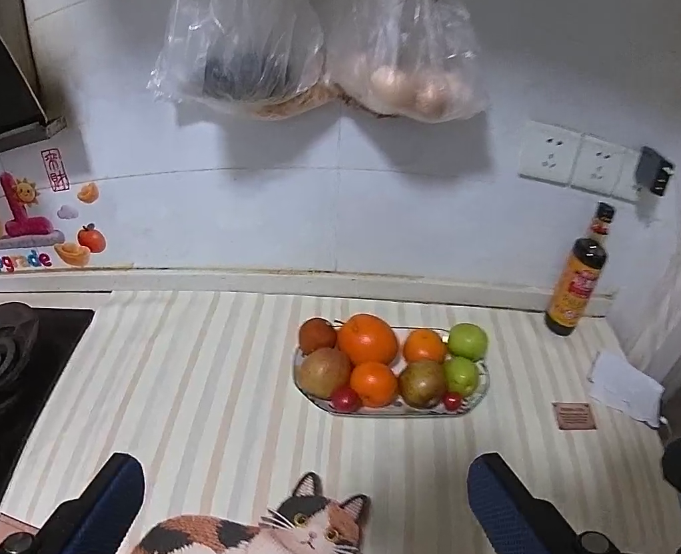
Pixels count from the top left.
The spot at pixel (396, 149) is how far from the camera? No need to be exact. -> approximately 536 mm
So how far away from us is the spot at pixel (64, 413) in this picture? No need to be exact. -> approximately 465 mm
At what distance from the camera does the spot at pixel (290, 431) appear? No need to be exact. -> approximately 480 mm
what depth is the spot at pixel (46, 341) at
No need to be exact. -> approximately 570 mm
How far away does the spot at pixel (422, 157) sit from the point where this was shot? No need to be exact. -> approximately 541 mm
